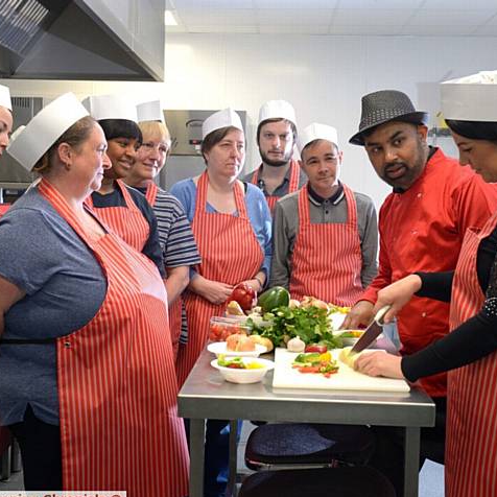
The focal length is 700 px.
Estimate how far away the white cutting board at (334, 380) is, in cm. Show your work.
Opposite edges: (272, 379), (407, 384)
Real size ≈ 30.1 cm
Apparent size = √((407 - 272)² + (384 - 379)²) = 135 px
Depth = focal length · real size / apparent size = 700 · 30.1 / 135 = 156.1 cm
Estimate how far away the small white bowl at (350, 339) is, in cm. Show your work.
Opposite edges: (334, 335), (363, 332)
Real size ≈ 8.3 cm
Apparent size = √((363 - 334)² + (335 - 332)²) = 29 px
Depth = focal length · real size / apparent size = 700 · 8.3 / 29 = 200.3 cm
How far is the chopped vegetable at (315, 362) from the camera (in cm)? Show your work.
Opposite edges: (294, 359), (338, 366)
Real size ≈ 10.8 cm
Apparent size = √((338 - 294)² + (366 - 359)²) = 45 px
Depth = focal length · real size / apparent size = 700 · 10.8 / 45 = 168.0 cm
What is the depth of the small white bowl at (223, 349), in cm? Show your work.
Opposite edges: (207, 349), (266, 349)
Real size ≈ 15.5 cm
Apparent size = 266 - 207 = 59 px
Depth = focal length · real size / apparent size = 700 · 15.5 / 59 = 183.9 cm
